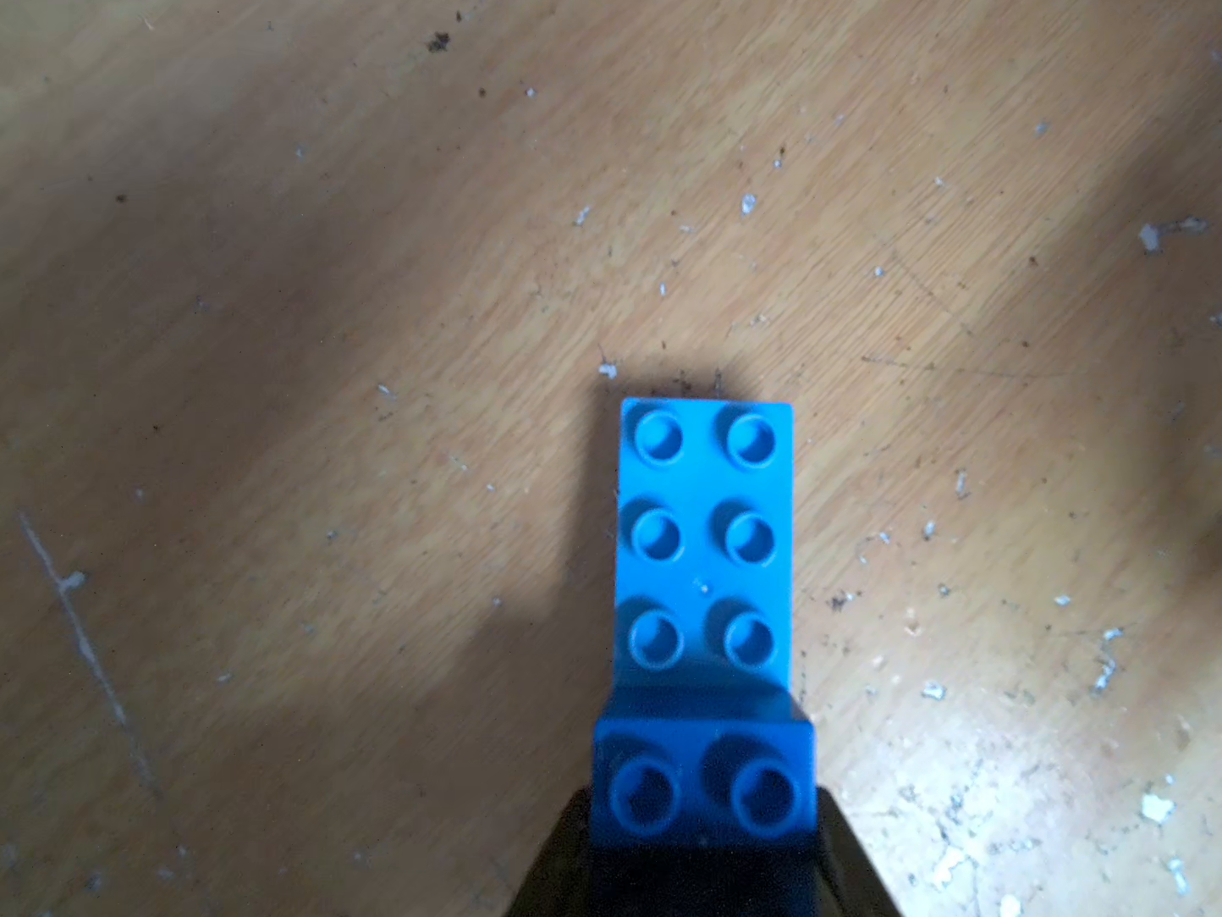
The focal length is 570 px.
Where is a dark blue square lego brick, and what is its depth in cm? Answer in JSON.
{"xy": [701, 758], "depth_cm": 8.0}
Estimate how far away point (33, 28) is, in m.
0.116
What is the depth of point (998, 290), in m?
0.123
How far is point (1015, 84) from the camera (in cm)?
12.7
